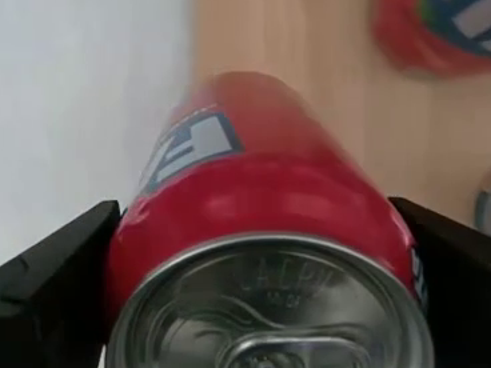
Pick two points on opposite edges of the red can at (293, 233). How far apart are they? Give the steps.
Real span ≈ 5.5 cm
Opposite edges: (115, 233), (408, 233)
Apparent span = 408 − 115 = 293 px
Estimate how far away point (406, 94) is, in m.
0.210
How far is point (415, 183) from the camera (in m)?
0.214
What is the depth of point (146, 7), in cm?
26.0
